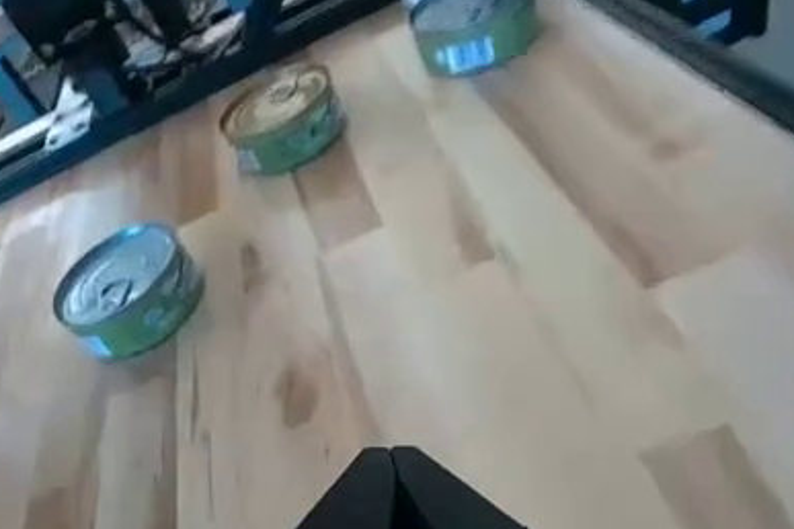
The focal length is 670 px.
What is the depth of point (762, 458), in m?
0.211
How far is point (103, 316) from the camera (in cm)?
36.6
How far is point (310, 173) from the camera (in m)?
0.441
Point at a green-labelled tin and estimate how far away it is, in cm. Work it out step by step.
Pixel: (128, 296)
Opposite edges: (75, 332), (186, 254)
Size in the image = sqrt((186 - 75)^2 + (332 - 254)^2) = 136 px
True size: about 7.6 cm
Distance from the camera = focal length * true size / size in the image = 670 * 7.6 / 136 = 37.4 cm
